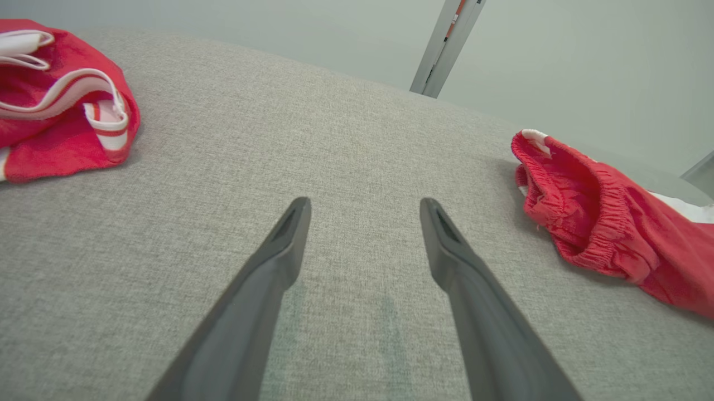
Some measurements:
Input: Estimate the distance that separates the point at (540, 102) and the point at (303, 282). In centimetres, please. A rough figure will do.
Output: 78 cm
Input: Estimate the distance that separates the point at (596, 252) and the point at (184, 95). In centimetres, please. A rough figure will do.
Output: 33 cm
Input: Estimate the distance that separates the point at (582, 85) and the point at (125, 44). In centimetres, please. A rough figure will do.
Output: 89 cm
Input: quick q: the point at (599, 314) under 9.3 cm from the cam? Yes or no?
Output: No
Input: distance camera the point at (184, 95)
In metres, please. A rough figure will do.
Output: 0.22 m
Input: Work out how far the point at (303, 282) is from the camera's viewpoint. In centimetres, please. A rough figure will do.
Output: 14 cm
